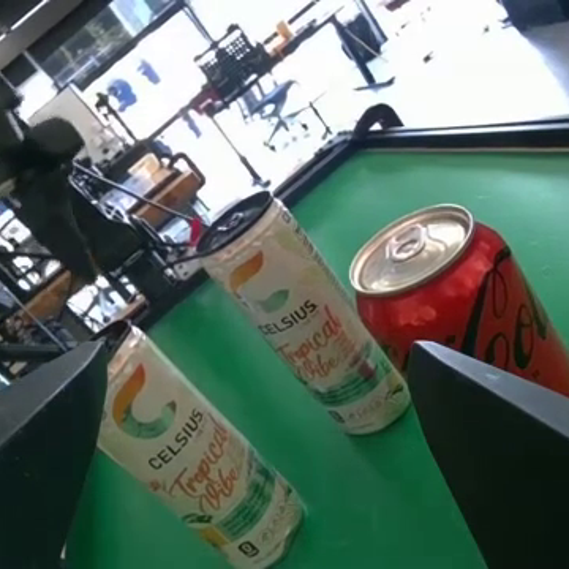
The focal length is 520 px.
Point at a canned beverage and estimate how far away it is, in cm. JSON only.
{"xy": [169, 440], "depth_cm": 24.9}
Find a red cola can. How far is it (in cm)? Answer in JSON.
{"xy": [443, 291], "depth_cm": 19.1}
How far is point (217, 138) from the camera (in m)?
3.566
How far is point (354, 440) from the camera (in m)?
0.336
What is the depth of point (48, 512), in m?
0.079
